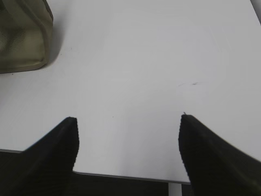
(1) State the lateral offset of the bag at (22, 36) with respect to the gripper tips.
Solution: It comes to 18.2 cm left.
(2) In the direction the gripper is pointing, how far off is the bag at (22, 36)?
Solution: Roughly 26.6 cm.
